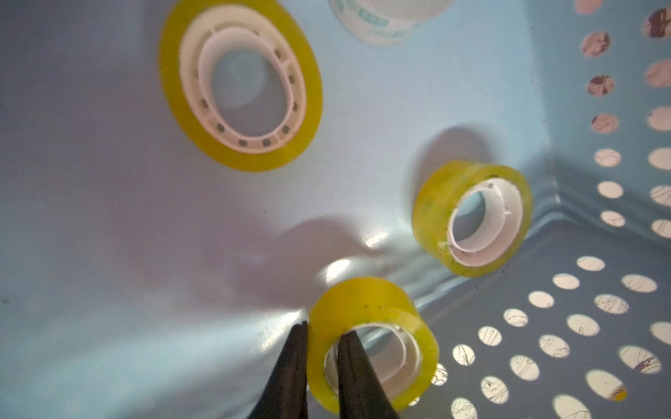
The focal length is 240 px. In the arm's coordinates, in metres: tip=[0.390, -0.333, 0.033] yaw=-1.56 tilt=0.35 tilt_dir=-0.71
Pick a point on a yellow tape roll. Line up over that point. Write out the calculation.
Yellow tape roll: pixel (370, 301)
Going straight down, the gripper lands at: (324, 338)
Offset right in the picture ~ 0.013 m
Offset up in the picture ~ 0.022 m
Picture right, in the arm's axes = (cos(yaw), sin(yaw)) = (cos(-1.56), sin(-1.56)) = (0.011, -1.000)
Picture up, in the arm's axes = (-sin(yaw), cos(yaw)) = (1.000, 0.011)
Move = offset right * picture right + offset up * picture up = 0.013 * (0.011, -1.000) + 0.022 * (1.000, 0.011) = (0.022, -0.013) m
Target = tip + move = (0.390, -0.333) + (0.022, -0.013) = (0.412, -0.346) m
Length of the move = sqrt(0.022**2 + (-0.013)**2) = 0.026 m
Lined up to begin with (within 0.02 m)? 0.026 >= 0.02, so no
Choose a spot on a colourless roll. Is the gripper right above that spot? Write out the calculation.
Colourless roll: pixel (381, 21)
Going straight down, the gripper lands at: (324, 338)
Offset right in the picture ~ 0.018 m
Offset up in the picture ~ 0.107 m
Picture right, in the arm's axes = (cos(yaw), sin(yaw)) = (cos(-1.56), sin(-1.56)) = (0.011, -1.000)
Picture up, in the arm's axes = (-sin(yaw), cos(yaw)) = (1.000, 0.011)
Move = offset right * picture right + offset up * picture up = 0.018 * (0.011, -1.000) + 0.107 * (1.000, 0.011) = (0.107, -0.017) m
Target = tip + move = (0.390, -0.333) + (0.107, -0.017) = (0.497, -0.350) m
Length of the move = sqrt(0.107**2 + (-0.017)**2) = 0.108 m
Lined up (within 0.02 m)? 0.108 >= 0.02, so no
